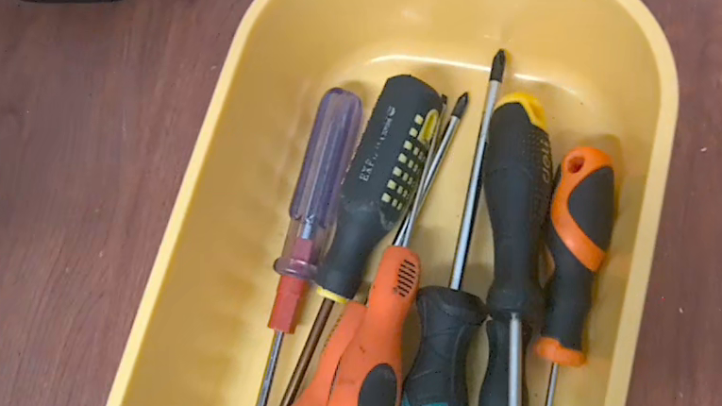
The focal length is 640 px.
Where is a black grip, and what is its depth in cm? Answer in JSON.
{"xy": [520, 174], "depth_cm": 24.5}
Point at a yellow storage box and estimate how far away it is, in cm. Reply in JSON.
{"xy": [375, 8], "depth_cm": 27.5}
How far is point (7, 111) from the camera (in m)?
0.344
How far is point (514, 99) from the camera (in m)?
0.259
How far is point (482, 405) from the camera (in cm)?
24.0
